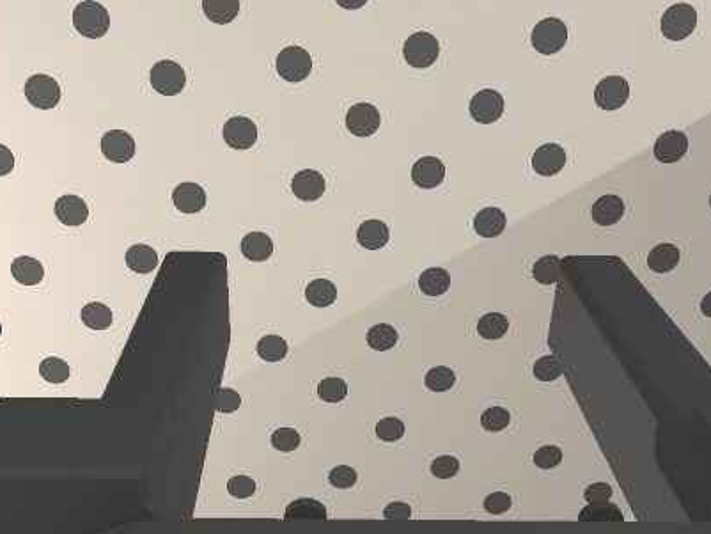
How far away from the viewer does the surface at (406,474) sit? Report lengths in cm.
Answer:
46.9 centimeters
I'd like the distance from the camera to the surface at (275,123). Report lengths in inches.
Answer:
14.7 inches
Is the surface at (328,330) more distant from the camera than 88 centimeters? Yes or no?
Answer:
No
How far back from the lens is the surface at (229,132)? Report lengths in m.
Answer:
0.373 meters
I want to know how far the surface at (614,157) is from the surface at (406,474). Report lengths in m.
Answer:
0.230 meters
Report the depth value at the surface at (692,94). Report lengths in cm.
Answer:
38.0 centimeters
